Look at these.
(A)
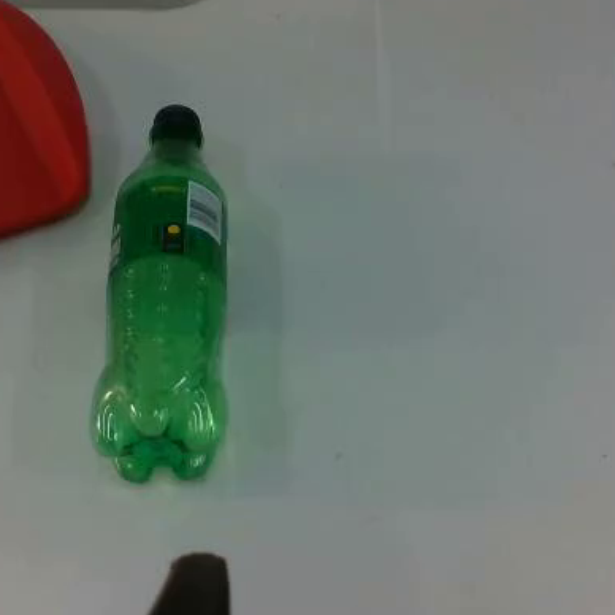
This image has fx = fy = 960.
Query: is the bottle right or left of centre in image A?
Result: left
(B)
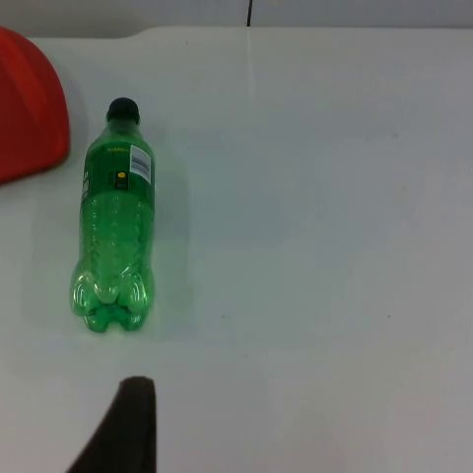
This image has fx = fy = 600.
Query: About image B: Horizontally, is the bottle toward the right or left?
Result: left
